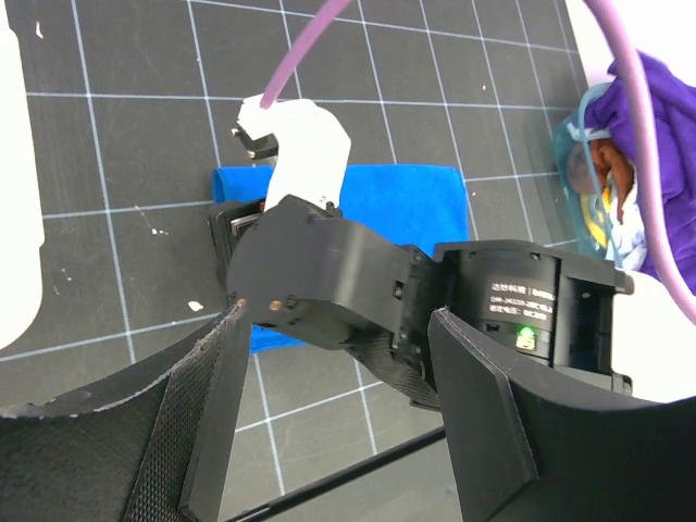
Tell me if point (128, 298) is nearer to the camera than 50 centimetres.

Yep

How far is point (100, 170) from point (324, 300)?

roughly 31.5 centimetres

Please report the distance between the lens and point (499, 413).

Somewhere near 8.2 centimetres.

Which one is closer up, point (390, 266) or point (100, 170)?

The closer one is point (390, 266).

